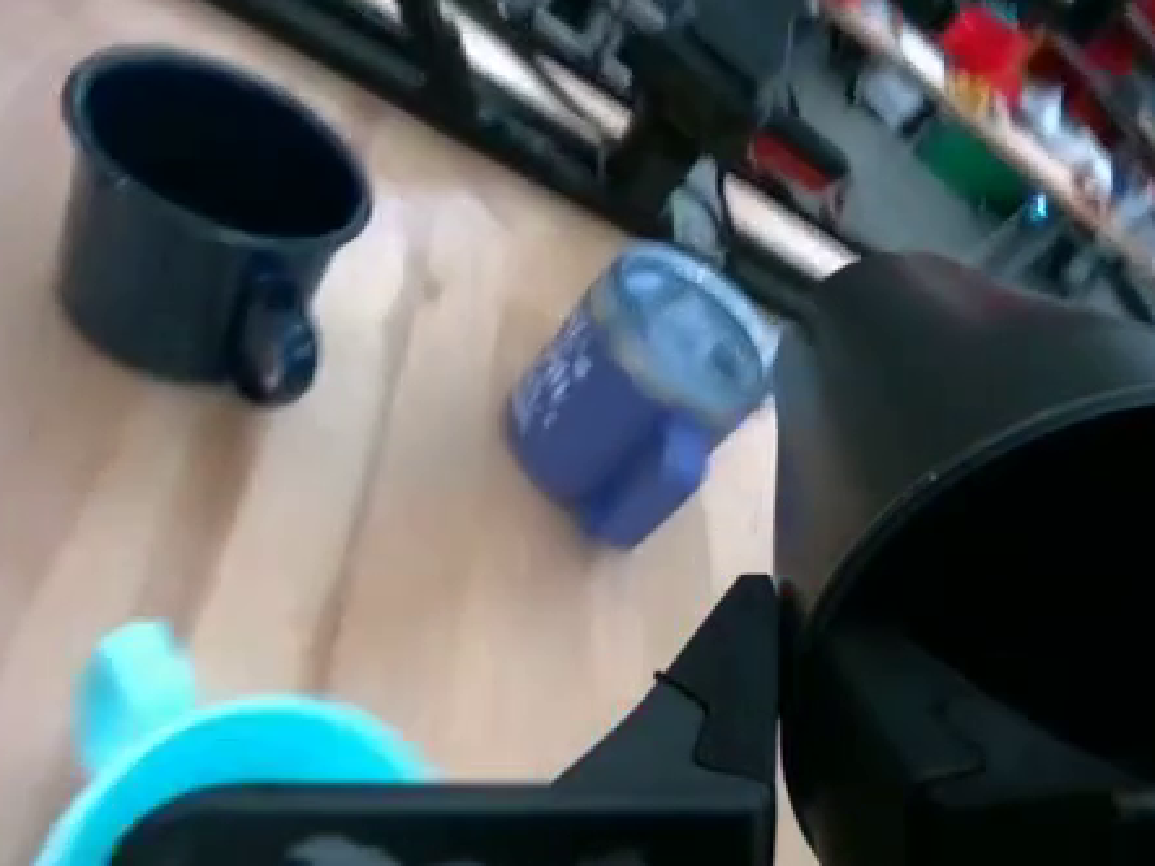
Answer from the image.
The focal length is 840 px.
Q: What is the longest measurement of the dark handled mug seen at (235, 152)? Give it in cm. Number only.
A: 12.1
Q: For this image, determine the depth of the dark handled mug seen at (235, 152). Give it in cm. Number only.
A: 33.7
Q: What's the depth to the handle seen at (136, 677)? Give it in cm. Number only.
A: 20.0
